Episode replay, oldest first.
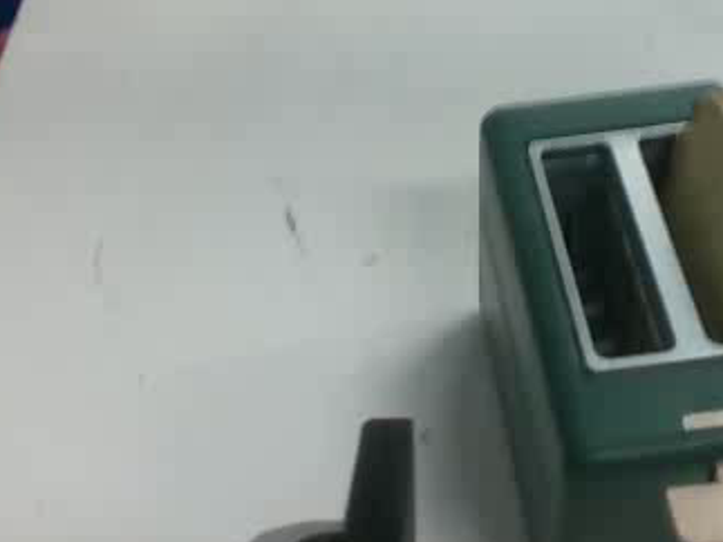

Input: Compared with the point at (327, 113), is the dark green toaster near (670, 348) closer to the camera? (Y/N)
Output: Y.
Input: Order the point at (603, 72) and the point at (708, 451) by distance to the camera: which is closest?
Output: Should be the point at (708, 451).
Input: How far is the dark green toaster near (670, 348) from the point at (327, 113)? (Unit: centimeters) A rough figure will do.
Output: roughly 41 cm
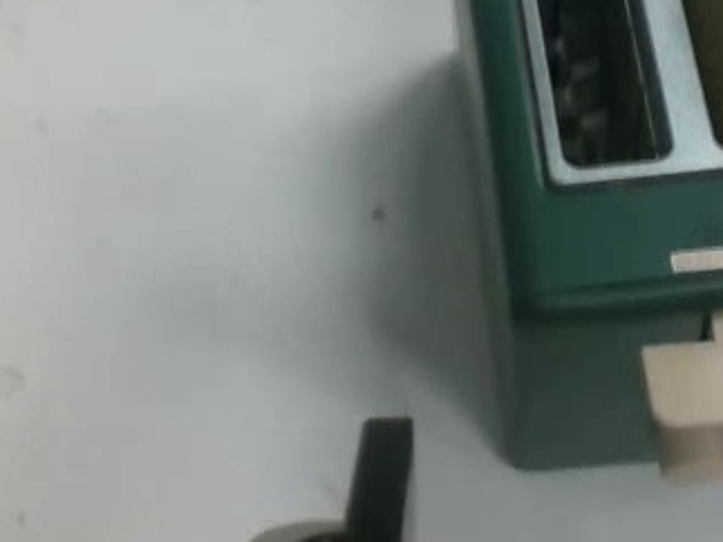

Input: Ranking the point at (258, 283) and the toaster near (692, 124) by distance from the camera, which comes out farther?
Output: My answer is the point at (258, 283).
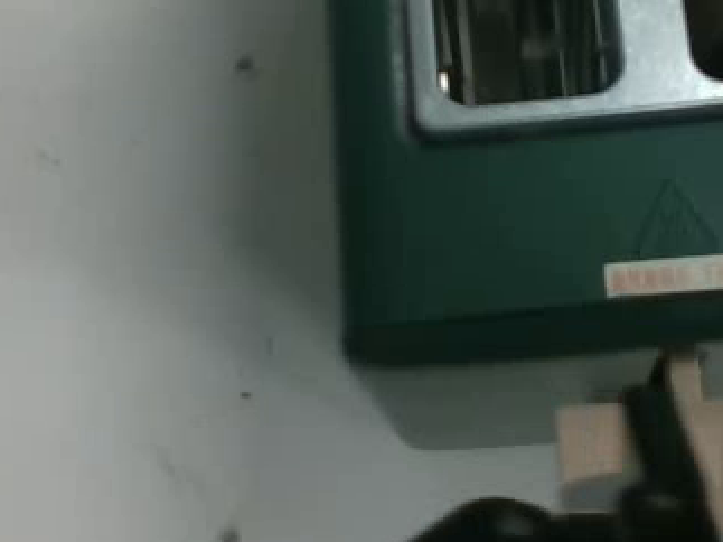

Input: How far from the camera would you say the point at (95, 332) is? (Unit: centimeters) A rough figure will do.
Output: Around 42 cm.
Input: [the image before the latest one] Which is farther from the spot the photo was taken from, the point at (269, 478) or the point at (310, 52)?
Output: The point at (310, 52) is the farther one.
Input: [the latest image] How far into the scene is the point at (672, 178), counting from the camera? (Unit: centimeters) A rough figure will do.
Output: 24 cm from the camera.
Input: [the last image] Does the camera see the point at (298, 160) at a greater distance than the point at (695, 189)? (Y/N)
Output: Y.
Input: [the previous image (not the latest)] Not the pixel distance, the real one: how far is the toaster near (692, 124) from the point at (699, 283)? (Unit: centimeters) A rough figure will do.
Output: Estimated: 6 cm.
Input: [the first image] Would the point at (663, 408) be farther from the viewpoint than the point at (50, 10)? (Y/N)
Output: N.
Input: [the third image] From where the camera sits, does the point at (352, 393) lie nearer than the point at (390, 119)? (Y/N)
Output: N.
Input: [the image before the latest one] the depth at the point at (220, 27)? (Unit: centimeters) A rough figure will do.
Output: The camera is 66 cm from the point at (220, 27).
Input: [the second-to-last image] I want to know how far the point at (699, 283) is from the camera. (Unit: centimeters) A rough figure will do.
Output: Approximately 39 cm.
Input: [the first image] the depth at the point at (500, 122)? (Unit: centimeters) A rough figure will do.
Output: Close to 67 cm.
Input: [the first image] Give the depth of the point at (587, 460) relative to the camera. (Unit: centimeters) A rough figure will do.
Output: About 53 cm.
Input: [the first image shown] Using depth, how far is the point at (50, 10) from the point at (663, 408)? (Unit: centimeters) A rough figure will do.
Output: I'd say 65 cm.
